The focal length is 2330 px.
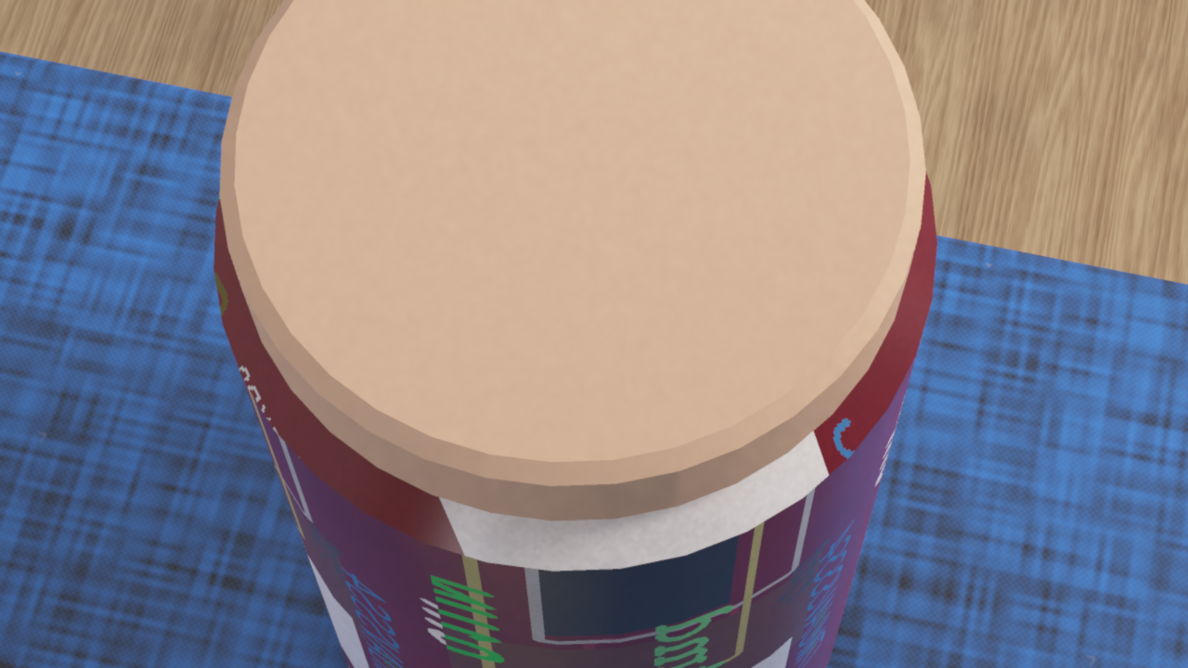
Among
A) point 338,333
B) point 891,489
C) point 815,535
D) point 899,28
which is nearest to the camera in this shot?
point 338,333

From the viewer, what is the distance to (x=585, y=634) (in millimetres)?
289

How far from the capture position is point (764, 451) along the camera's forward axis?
260mm

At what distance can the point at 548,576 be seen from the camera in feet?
0.88

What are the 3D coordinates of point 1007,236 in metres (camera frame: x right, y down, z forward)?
(0.236, -0.056, 1.331)

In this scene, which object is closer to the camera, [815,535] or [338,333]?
[338,333]

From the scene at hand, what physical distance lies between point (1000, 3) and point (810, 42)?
115.6 cm

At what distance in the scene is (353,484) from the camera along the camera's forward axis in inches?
10.63

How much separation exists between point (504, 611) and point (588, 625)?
0.01 m

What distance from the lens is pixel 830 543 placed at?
301mm

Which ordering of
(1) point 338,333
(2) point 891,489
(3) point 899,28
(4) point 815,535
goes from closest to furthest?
1. (1) point 338,333
2. (4) point 815,535
3. (2) point 891,489
4. (3) point 899,28

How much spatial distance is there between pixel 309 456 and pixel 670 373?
0.05 metres

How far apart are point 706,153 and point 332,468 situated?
0.186ft

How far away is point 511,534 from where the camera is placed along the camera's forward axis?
0.27m

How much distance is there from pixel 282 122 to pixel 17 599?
6.54 inches

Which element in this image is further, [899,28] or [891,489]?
[899,28]

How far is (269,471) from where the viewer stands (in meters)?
0.41

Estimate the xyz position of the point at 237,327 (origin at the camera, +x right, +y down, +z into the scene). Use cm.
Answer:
(-4.3, -0.1, 27.8)

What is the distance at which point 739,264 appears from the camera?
0.855 ft

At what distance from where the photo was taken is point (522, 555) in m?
0.27

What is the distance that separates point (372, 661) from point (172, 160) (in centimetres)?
13.4

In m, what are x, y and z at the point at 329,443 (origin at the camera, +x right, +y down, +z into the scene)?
(-0.031, 0.013, 0.270)

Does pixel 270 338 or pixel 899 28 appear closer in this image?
pixel 270 338
